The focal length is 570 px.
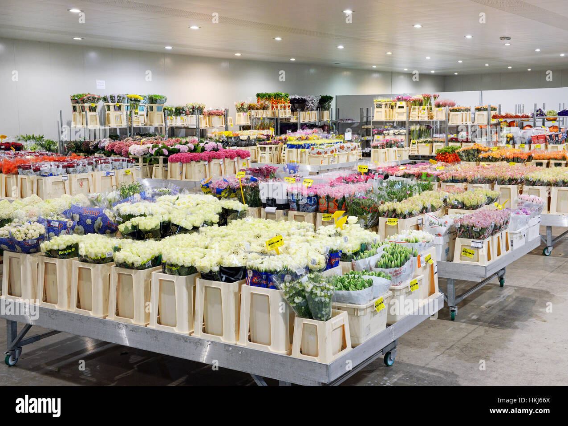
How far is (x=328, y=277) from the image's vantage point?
2.87 metres

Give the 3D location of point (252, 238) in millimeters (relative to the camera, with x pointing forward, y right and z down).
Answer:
(3693, -205, 163)

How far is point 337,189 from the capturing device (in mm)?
5282

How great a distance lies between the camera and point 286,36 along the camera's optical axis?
1089 centimetres

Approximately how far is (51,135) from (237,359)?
400 inches

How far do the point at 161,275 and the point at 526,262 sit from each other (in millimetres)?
5301

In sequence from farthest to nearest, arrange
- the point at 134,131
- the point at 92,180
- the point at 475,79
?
the point at 475,79 > the point at 134,131 > the point at 92,180

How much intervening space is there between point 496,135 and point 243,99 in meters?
6.80

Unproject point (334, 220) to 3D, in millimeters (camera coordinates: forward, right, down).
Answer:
(5103, 449, 63)

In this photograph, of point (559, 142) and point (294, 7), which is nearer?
point (294, 7)

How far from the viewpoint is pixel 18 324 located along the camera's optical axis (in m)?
5.05

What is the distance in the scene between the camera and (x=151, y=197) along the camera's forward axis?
5.09 m

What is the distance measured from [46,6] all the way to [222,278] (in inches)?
240

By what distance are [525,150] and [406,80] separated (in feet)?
37.6

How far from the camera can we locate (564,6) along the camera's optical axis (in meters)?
8.17

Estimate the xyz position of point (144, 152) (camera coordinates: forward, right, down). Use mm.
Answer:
(8815, -2144, -937)

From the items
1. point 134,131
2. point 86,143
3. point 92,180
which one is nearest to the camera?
point 92,180

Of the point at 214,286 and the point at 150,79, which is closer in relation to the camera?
the point at 214,286

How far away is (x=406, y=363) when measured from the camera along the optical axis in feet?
13.3

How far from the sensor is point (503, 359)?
4.11m

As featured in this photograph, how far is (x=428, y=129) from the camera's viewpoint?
1306cm

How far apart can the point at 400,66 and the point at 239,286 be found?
665 inches

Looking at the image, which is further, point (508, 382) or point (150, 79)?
point (150, 79)
